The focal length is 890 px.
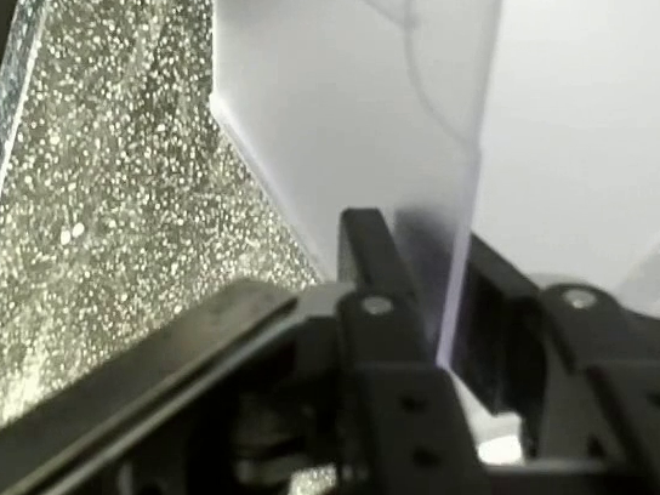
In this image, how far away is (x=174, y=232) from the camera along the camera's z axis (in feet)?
1.498

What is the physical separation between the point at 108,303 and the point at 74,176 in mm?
74

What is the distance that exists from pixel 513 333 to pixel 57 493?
0.072 meters

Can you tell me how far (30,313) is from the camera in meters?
0.428

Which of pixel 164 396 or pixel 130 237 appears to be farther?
pixel 130 237

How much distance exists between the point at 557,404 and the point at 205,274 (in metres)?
0.372

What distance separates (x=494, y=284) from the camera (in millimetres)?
141

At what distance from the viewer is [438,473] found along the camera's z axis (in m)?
0.088

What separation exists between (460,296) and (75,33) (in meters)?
0.288

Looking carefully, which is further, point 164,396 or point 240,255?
point 240,255

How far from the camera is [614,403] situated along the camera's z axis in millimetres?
101

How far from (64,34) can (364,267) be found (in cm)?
28.5

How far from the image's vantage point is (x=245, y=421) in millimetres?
118

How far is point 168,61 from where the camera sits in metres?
0.417

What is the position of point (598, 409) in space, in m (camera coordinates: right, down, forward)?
(0.030, 0.018, 0.104)

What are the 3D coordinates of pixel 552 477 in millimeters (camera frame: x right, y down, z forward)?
(23, 24, 97)

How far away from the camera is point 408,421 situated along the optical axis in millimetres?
95

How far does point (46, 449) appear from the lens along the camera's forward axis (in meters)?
0.095

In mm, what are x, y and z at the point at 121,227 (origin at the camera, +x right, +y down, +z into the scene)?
(-104, -10, 438)

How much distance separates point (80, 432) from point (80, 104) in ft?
1.068
